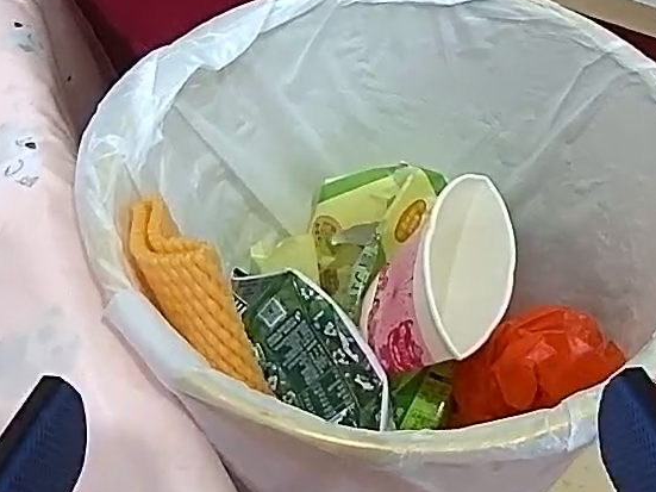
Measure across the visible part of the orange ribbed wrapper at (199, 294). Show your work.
Real span ≈ 7.5 cm
Edges: (125, 213), (255, 356)
Span in the image = √((255 - 125)² + (356 - 213)²) = 193 px
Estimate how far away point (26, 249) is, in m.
0.266
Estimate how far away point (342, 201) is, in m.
0.414
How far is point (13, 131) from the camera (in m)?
0.313
